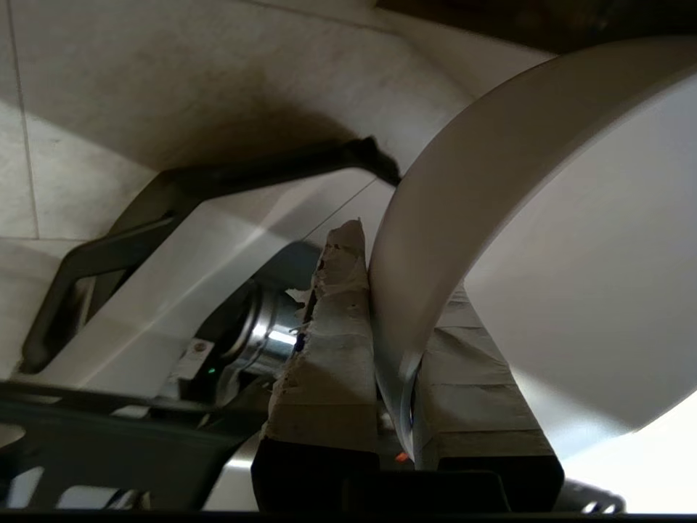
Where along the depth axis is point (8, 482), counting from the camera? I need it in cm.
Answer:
It's about 23.9 cm away.
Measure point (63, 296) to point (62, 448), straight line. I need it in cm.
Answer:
Roughly 23.9 cm.
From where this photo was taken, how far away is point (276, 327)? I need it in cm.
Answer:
It's about 57.8 cm away.
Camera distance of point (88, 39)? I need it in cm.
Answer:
Depth: 52.9 cm.
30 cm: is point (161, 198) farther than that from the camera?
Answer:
Yes
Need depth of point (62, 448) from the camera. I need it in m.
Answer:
It's roughly 0.253 m from the lens.
